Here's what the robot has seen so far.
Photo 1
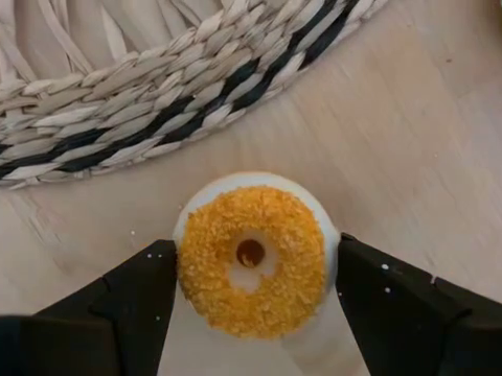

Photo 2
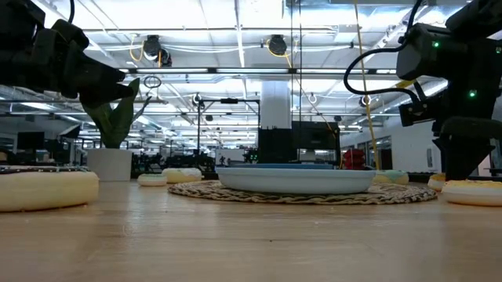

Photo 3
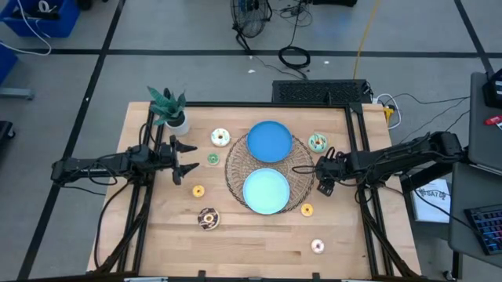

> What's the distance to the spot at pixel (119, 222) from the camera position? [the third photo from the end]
Approx. 4.0 inches
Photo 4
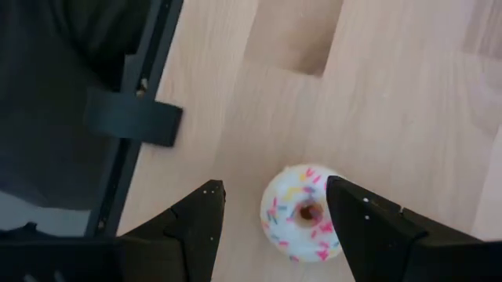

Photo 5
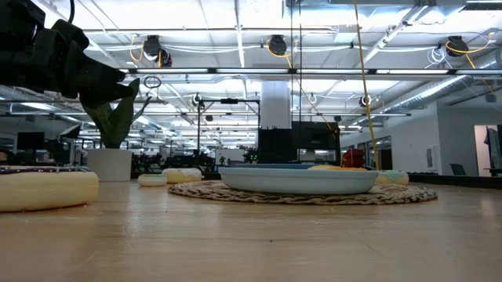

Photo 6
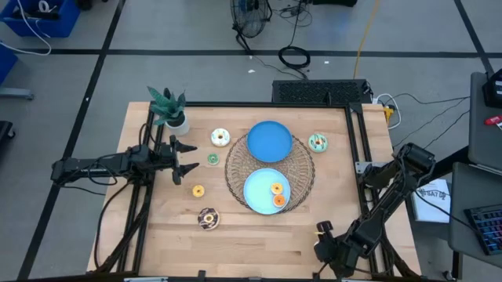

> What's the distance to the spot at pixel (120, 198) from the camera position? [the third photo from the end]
Approx. 5.7 inches
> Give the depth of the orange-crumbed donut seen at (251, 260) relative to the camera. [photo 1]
Approx. 3.9 inches
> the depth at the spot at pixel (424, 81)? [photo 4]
Approx. 5.2 inches
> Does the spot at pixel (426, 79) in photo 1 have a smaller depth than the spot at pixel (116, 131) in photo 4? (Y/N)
Y
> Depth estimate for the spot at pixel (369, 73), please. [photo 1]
Approx. 4.3 inches
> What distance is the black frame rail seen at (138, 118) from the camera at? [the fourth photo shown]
Approx. 5.7 inches
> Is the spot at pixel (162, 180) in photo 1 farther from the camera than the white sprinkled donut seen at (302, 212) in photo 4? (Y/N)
N
